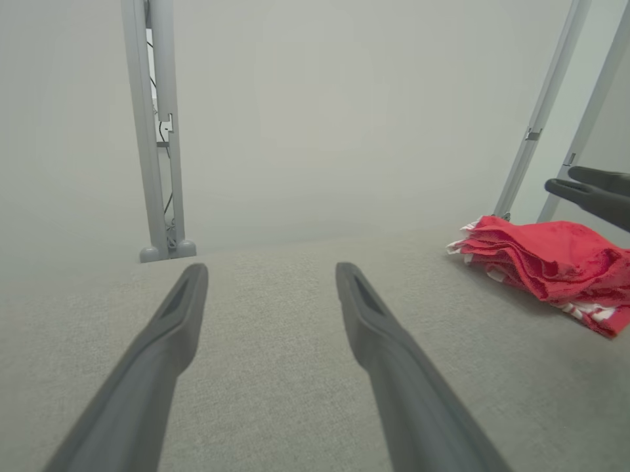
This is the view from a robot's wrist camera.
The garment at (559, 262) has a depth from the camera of 331 millimetres.
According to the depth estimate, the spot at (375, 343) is 78 millimetres from the camera.
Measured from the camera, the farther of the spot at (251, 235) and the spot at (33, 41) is the spot at (251, 235).
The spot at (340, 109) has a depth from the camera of 707 millimetres.
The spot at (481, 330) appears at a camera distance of 309 millimetres.
